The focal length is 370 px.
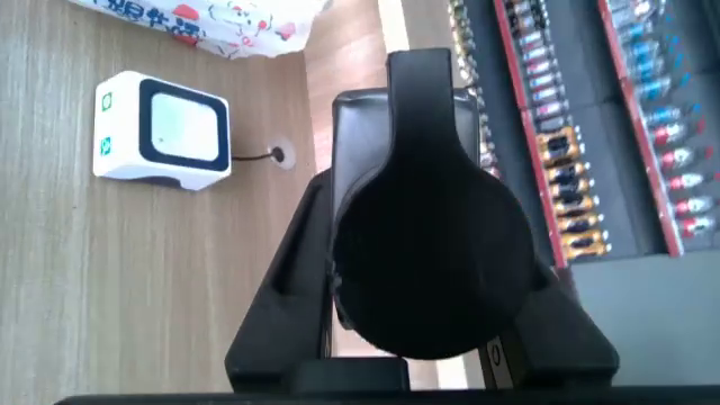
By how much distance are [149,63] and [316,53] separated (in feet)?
1.037

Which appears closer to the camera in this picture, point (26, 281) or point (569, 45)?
point (26, 281)

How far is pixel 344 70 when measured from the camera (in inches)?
24.71

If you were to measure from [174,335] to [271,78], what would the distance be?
402 millimetres

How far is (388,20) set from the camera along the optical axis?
38.5 centimetres

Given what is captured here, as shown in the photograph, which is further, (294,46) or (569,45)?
(569,45)

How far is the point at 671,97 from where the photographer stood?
1388mm

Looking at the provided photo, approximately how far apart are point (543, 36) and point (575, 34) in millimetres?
122

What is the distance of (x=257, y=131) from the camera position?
541 millimetres

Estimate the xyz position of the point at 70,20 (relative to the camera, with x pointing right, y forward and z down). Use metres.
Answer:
(-0.283, 0.357, -0.175)

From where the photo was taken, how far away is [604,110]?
4.783 feet

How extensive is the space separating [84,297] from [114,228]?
0.217ft

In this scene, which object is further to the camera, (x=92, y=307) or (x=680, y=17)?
(x=680, y=17)

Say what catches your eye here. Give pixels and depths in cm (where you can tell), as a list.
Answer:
- white plastic shopping bag (225, 23): 42.1 cm
- long black package (433, 248)
- white barcode scanner (169, 128): 35.7 cm

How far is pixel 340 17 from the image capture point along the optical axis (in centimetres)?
64.5

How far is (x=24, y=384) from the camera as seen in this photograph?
0.907 feet

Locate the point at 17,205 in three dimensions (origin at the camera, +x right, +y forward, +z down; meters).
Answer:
(-0.277, 0.295, 0.005)

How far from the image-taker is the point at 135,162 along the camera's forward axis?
0.326m
